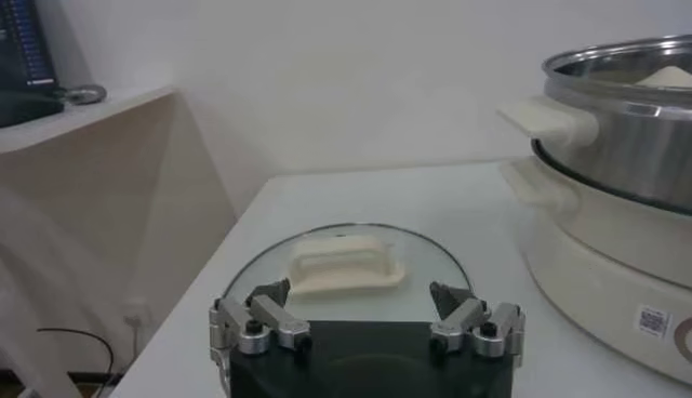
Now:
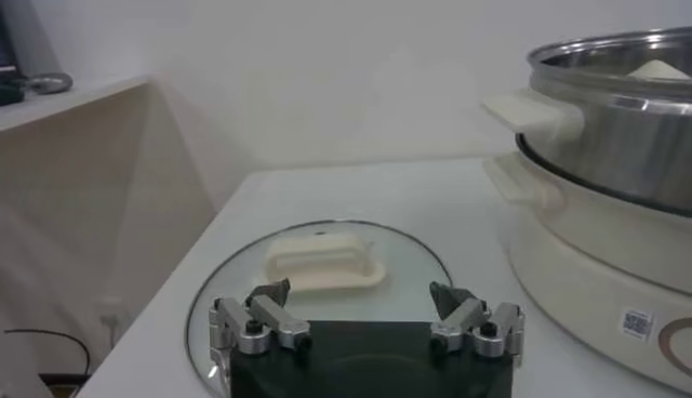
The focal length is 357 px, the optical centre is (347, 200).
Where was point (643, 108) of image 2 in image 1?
[656, 115]
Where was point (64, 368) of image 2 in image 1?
[89, 366]
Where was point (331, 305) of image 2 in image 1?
[352, 304]
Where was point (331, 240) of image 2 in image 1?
[353, 241]
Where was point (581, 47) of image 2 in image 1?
[595, 54]
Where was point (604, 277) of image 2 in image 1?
[620, 276]
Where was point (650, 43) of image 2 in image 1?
[664, 49]
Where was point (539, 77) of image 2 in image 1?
[553, 84]
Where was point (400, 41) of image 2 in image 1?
[416, 49]
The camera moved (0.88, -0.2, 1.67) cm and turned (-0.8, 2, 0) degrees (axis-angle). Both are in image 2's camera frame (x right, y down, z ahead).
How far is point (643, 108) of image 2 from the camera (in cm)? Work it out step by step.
Match in image 1: (656, 115)
Lens distortion: small
Corrected for the turn = (656, 115) rotated by (0.8, -2, 0) degrees = (636, 112)
Parallax in x = 636 - 643 = -7 px, too small to triangulate
Estimated depth ≈ 19.6 cm
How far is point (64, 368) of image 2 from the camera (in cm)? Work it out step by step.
Match in image 1: (89, 366)
Lens distortion: small
Corrected for the turn = (89, 366) rotated by (0.8, -2, 0) degrees = (71, 364)
Parallax in x = 71 - 64 = 7 px, too small to triangulate
Estimated depth ≈ 108.6 cm
